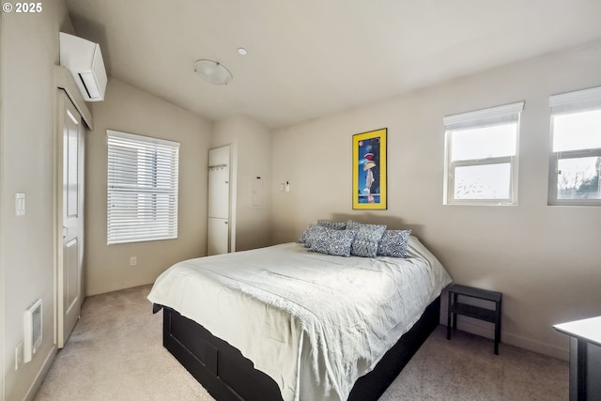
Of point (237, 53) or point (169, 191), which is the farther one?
point (169, 191)

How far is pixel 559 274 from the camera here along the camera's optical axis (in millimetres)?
2059

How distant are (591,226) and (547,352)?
1091mm

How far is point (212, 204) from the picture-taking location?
4.18 metres

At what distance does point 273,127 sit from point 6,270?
3518 mm

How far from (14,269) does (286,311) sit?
1.48 meters

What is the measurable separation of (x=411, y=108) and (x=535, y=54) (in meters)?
1.04

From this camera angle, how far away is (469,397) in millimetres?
1618

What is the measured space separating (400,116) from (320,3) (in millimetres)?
1531

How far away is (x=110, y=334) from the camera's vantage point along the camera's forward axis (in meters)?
2.29

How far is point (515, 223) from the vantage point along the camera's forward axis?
225cm

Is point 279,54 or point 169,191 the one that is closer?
point 279,54

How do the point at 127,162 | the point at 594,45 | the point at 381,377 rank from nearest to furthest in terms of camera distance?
the point at 381,377
the point at 594,45
the point at 127,162

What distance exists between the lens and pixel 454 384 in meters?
1.74

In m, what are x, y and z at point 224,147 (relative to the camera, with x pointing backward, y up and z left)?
(-3.95, 0.83, 1.19)

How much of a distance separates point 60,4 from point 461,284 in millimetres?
4353

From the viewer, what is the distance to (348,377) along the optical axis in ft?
3.90

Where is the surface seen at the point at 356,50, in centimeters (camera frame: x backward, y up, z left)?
(-230, 137, -51)

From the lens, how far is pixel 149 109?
11.9 feet

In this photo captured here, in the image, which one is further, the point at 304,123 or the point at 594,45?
the point at 304,123

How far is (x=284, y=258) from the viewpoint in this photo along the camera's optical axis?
238 centimetres

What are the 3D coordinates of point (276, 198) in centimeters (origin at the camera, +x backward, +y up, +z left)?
(-423, 3, 40)

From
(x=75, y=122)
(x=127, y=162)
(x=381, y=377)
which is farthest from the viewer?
(x=127, y=162)
